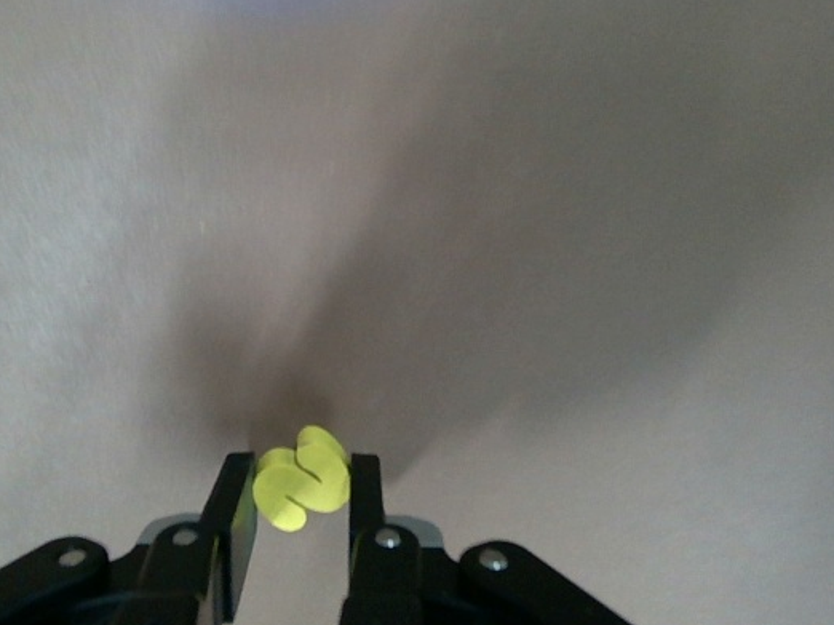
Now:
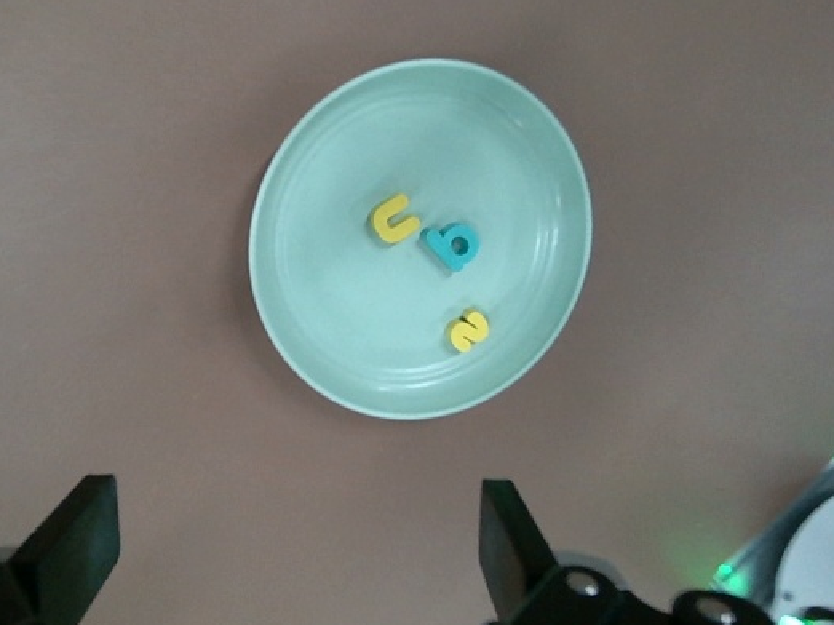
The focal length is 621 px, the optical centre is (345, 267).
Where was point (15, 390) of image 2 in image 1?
out of view
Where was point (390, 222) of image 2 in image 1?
out of view
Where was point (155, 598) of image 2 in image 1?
[423, 426]
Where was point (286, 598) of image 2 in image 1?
[709, 369]
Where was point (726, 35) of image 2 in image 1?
out of view
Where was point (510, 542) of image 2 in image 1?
on the gripper
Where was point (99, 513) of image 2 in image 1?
on the gripper
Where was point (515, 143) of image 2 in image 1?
out of view
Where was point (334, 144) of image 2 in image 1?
out of view
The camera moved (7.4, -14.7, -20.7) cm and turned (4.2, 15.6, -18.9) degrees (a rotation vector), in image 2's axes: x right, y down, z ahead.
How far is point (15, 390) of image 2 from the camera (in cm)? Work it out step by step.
Match in image 1: out of view, so can't triangulate
Estimated depth ≈ 32.4 cm
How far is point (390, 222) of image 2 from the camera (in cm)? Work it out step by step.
Match in image 1: out of view, so can't triangulate
Estimated depth ≈ 35.0 cm
